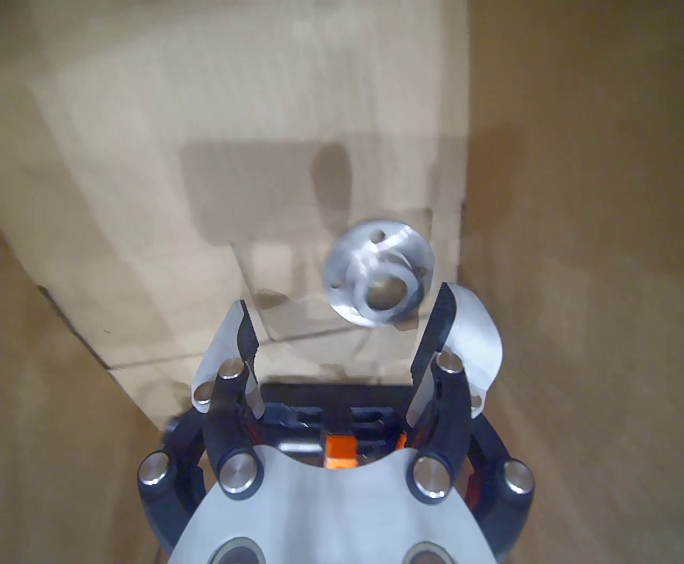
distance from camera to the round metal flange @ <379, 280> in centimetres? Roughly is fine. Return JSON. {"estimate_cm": 13}
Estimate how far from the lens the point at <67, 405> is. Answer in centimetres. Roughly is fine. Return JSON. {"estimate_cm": 13}
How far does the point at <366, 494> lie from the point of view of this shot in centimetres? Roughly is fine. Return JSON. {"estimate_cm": 6}
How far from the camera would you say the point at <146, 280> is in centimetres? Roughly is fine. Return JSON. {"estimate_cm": 13}
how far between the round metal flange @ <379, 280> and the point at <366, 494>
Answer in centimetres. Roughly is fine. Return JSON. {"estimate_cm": 9}
